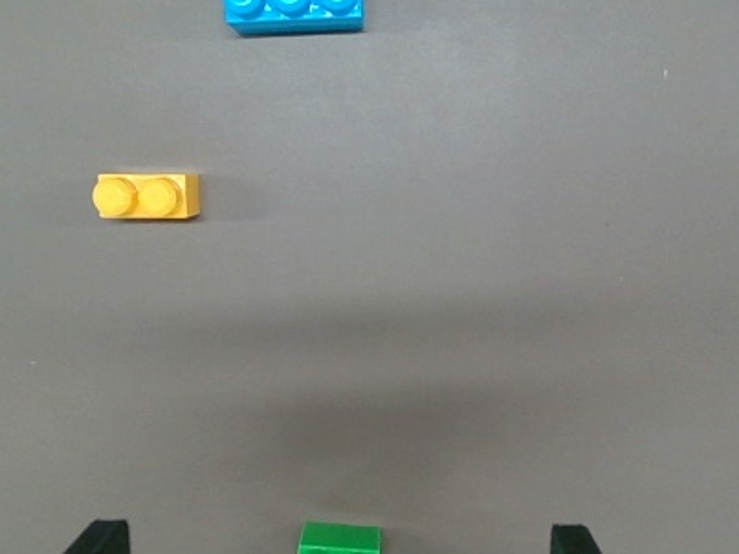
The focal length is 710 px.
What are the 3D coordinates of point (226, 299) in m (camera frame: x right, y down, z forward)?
(-0.111, 0.018, 0.558)

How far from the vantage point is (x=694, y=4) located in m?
0.518

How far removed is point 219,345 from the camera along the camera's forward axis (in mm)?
564

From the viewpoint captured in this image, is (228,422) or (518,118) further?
(228,422)

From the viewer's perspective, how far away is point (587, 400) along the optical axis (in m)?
0.567

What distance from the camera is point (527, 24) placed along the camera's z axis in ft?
1.714

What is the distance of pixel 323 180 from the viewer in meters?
0.543

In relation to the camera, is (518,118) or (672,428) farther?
(672,428)

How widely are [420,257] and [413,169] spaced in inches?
2.67

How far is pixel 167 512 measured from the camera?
0.586 m

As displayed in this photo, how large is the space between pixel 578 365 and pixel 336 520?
23.3 cm

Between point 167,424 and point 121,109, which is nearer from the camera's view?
point 121,109

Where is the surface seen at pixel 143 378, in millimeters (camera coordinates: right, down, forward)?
(-179, 81, 569)

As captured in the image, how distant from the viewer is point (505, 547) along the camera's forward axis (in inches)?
23.12

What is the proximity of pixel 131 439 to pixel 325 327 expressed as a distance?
183 mm

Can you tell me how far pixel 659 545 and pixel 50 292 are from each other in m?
0.535

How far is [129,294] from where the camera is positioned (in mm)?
558

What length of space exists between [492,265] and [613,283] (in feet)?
0.317

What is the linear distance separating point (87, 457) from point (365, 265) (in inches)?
10.84

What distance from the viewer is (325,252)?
551mm

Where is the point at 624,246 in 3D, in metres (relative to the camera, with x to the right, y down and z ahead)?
(0.198, -0.024, 0.547)
